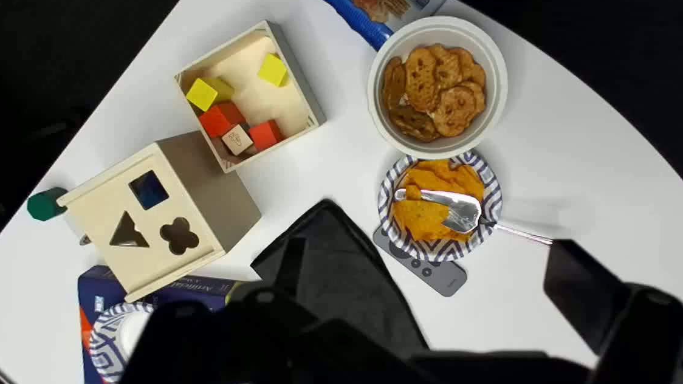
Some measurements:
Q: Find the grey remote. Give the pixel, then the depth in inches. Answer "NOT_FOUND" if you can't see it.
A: (429, 276), 23.9 inches
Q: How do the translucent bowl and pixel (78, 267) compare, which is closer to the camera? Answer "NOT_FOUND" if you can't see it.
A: NOT_FOUND
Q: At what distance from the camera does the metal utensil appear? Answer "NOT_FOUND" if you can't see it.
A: Its depth is about 22.5 inches.
